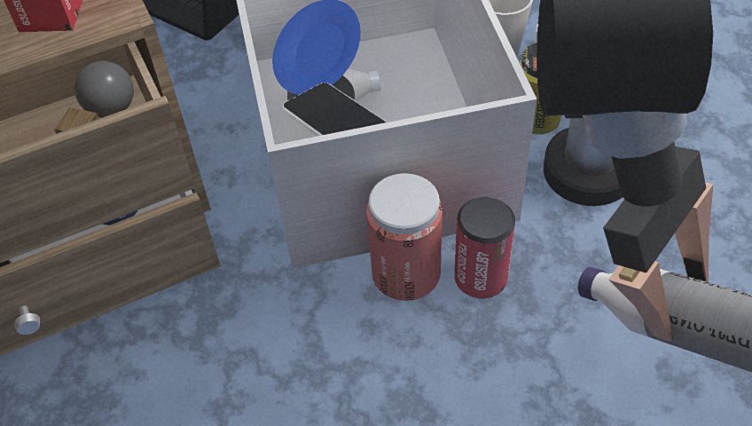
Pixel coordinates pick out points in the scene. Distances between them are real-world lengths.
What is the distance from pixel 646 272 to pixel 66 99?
735mm

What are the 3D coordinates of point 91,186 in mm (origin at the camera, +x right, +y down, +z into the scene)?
(-294, -27, 919)

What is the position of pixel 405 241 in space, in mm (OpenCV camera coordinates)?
(33, 32, 982)

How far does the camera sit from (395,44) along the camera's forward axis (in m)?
1.366

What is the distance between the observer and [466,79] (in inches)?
49.15

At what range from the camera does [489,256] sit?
100.7 centimetres

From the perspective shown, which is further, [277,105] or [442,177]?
[277,105]

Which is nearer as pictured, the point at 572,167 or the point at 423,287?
the point at 423,287

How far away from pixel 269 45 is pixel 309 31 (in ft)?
0.337

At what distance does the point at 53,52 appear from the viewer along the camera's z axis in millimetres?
915

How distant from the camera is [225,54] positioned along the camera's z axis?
137.4cm

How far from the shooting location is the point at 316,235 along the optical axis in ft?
3.537

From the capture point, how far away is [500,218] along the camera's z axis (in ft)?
3.285

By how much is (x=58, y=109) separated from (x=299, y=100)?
29.7 cm

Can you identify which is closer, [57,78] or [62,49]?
[62,49]

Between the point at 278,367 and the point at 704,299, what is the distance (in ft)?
1.640

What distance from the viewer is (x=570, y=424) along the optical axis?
3.201 feet
